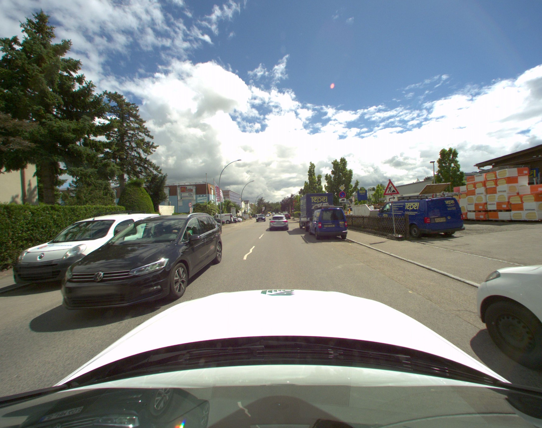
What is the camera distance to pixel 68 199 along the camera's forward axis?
30265 mm

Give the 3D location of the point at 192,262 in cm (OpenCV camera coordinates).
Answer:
(-184, 109, 452)

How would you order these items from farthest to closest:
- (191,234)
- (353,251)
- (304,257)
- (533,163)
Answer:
(533,163)
(353,251)
(304,257)
(191,234)

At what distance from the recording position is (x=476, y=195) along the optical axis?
1398cm

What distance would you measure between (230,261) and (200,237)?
76.8 inches

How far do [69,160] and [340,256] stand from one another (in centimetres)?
1392

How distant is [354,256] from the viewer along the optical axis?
22.9 feet

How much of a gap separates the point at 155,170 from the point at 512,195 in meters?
25.3

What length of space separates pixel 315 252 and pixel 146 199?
1216cm

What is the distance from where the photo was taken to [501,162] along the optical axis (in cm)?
1805

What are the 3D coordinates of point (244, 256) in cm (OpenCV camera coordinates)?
(-112, 157, 748)

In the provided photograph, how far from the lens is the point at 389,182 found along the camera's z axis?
402 inches

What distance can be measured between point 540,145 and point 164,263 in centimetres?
2552

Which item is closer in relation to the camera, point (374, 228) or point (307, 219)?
point (374, 228)

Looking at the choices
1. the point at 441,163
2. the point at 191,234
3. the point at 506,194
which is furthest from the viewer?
the point at 441,163

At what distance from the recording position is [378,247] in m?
8.25

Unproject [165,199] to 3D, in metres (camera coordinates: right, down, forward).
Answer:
(-10.00, -1.19, 18.63)

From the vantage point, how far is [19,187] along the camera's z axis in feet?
46.4

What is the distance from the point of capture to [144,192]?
45.9ft

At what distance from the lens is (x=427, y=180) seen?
5594 cm

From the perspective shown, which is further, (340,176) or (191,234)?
(340,176)

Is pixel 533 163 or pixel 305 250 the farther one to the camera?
pixel 533 163

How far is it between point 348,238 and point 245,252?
20.5 ft
